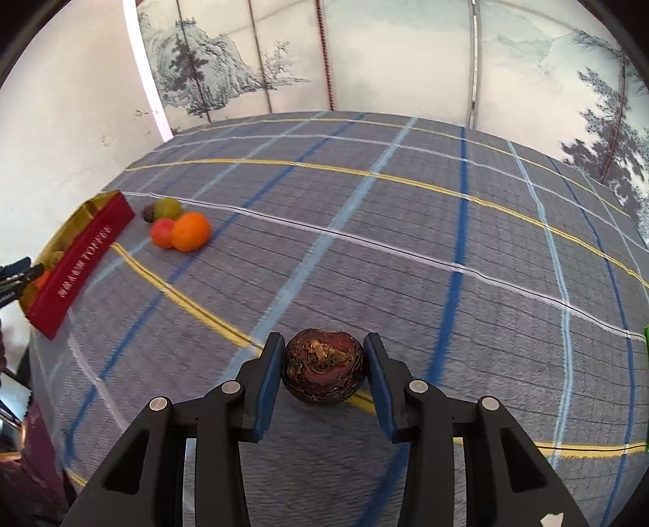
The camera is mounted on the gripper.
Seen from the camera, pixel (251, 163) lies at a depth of 33 centimetres.
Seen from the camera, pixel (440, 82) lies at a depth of 53 centimetres.
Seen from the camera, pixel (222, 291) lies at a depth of 18 centimetres.
